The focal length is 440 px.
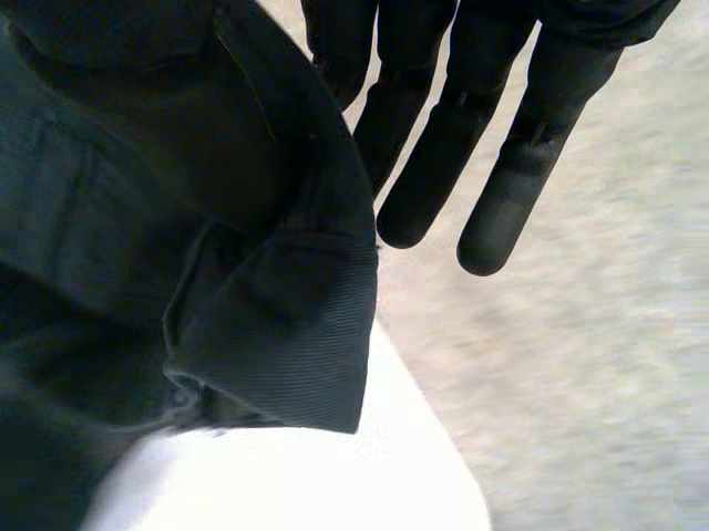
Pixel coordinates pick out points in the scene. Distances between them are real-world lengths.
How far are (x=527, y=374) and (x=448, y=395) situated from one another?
0.393 ft

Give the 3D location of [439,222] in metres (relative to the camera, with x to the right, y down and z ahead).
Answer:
(0.126, -0.056, 0.625)

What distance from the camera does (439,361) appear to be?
0.651 meters

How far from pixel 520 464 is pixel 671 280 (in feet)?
1.049

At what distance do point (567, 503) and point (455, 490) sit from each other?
156 mm

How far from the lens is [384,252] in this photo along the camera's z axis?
664mm

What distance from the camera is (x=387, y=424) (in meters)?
0.551

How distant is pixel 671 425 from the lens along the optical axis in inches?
21.19

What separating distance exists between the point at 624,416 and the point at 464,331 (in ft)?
0.740

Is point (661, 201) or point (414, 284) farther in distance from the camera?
point (414, 284)

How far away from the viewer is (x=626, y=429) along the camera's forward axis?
1.836ft

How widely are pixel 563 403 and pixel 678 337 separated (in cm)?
16.1

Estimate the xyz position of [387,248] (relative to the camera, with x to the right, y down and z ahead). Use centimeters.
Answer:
(5.5, -2.1, 66.2)

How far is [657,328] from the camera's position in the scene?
1.746ft

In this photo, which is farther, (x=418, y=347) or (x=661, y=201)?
(x=418, y=347)

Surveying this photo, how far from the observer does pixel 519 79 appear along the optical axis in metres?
0.559

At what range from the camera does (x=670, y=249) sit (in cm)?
51.7

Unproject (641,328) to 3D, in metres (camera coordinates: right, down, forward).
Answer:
(0.363, 0.082, 0.539)

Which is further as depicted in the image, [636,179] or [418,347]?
[418,347]

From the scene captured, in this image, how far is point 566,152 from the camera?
0.548 meters

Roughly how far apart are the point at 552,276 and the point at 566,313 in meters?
0.053
